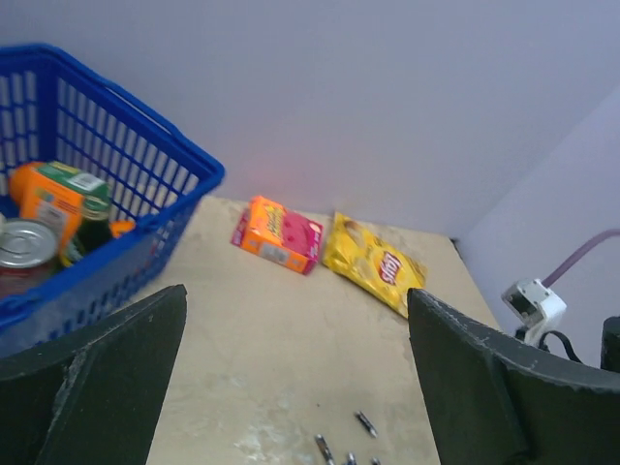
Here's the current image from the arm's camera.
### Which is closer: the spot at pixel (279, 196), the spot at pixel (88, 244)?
The spot at pixel (88, 244)

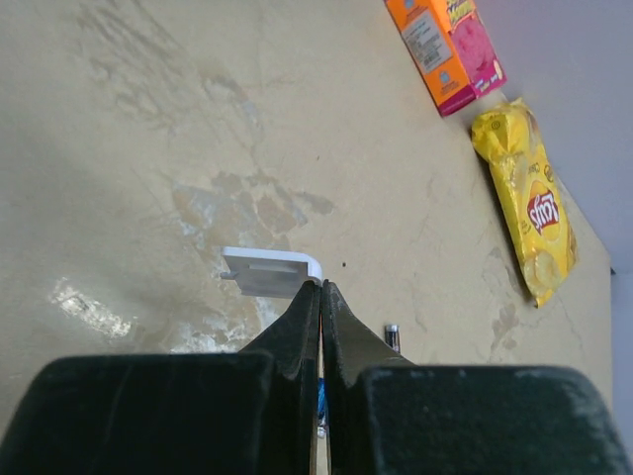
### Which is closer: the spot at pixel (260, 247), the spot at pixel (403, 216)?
The spot at pixel (260, 247)

